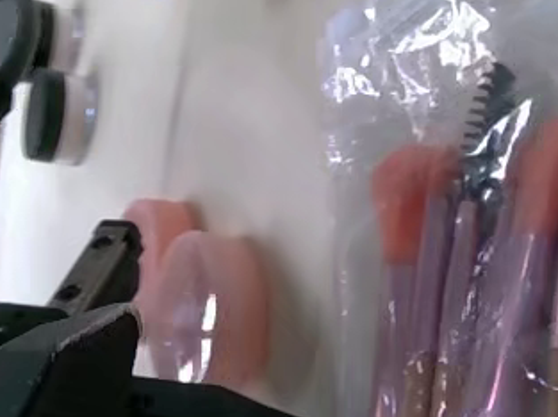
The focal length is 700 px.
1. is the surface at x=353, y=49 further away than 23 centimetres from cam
no
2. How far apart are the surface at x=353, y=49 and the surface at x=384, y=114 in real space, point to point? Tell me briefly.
1.9 centimetres or so.
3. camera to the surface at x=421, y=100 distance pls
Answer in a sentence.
The camera is 12.8 centimetres from the surface at x=421, y=100.
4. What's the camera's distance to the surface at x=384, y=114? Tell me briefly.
Estimated at 13.8 centimetres.
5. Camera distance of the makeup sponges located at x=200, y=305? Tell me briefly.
Roughly 19.4 centimetres from the viewpoint.
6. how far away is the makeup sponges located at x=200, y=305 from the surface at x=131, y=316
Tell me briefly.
Looks like 9.5 centimetres.
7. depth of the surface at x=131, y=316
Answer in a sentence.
The surface at x=131, y=316 sits about 9.9 centimetres away.
